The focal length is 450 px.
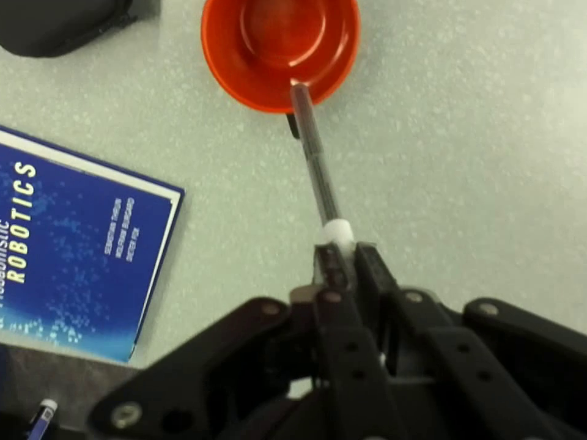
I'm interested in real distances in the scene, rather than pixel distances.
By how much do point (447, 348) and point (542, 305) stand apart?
0.420m

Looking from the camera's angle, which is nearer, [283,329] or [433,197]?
[283,329]

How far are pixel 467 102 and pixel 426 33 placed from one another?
0.063m

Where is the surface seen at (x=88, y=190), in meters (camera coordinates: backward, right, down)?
(-0.357, -0.168, -0.024)

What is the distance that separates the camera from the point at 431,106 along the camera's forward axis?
0.358 m

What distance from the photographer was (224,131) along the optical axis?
368 mm

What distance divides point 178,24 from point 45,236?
21.3cm

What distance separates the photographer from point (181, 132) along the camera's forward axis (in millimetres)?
369

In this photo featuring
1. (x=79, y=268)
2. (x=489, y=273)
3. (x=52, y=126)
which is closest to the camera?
(x=52, y=126)

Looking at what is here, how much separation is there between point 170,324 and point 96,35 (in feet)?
0.977

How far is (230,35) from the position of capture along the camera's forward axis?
0.984 feet

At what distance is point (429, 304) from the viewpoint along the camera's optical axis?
126 mm

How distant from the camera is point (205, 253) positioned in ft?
1.408

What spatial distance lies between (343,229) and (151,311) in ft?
1.130

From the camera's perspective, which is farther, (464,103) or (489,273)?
(489,273)

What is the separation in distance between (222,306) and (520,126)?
31.5cm

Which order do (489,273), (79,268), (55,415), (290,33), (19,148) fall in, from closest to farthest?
(290,33) < (19,148) < (79,268) < (489,273) < (55,415)

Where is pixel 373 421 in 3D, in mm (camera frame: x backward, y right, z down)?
(-75, 13, 34)

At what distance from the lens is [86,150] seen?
14.82 inches

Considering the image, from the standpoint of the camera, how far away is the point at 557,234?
0.418 metres

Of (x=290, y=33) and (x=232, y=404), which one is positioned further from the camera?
(x=290, y=33)

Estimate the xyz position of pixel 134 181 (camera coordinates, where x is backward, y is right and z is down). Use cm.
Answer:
(-37.5, -13.6, -3.3)

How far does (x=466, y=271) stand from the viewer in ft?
1.441
